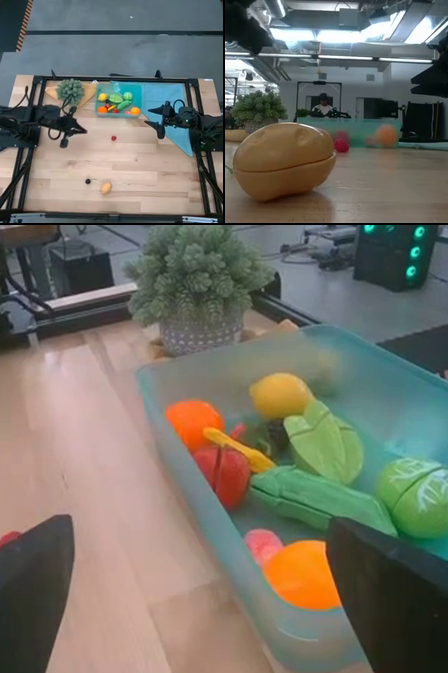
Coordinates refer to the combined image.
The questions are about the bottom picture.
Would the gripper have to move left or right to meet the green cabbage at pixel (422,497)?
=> In this image, the green cabbage at pixel (422,497) sits on the gripper's right.
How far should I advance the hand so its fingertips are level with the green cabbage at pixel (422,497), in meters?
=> The fingertips would come level with the green cabbage at pixel (422,497) after a forward move of 0.134 m.
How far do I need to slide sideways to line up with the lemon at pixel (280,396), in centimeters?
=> The left/right gap between the gripper fingers and the lemon at pixel (280,396) measures 8.6 cm to the right.
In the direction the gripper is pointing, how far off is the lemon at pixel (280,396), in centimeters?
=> The axial distance from the jaws to the lemon at pixel (280,396) is 27.0 cm.
